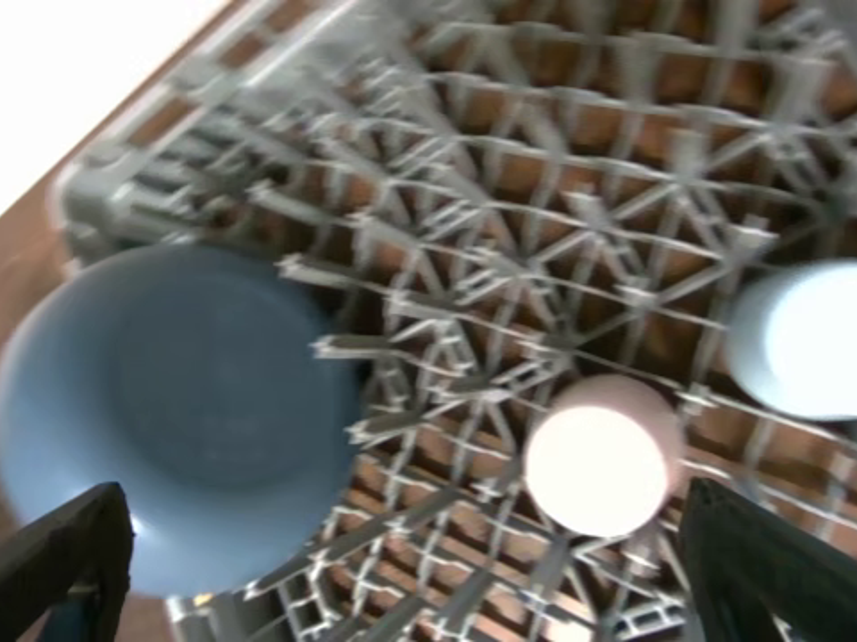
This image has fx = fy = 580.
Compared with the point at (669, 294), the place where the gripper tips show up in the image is lower.
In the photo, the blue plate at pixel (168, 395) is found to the left of the gripper.
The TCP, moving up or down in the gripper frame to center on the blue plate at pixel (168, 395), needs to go 74mm down.
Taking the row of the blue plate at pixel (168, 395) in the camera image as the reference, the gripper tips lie below it.
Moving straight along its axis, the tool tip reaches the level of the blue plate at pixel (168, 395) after 158mm.
